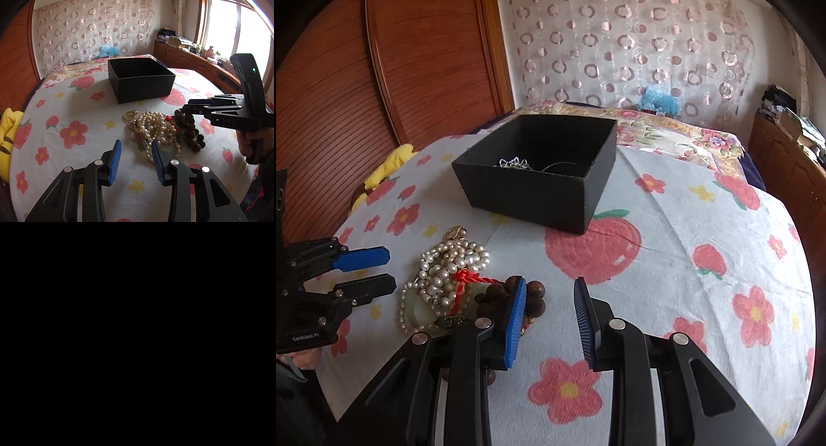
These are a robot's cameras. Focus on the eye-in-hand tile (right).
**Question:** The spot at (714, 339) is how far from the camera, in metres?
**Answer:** 0.098 metres.

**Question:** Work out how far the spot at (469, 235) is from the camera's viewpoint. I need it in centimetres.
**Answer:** 18.9 centimetres.

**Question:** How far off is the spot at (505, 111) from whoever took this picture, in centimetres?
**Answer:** 126.4 centimetres.

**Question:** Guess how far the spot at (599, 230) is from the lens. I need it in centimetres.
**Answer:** 17.6 centimetres.

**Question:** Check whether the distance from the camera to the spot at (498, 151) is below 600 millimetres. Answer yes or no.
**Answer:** Yes.

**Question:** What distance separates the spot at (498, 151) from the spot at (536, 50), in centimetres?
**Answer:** 212.4 centimetres.

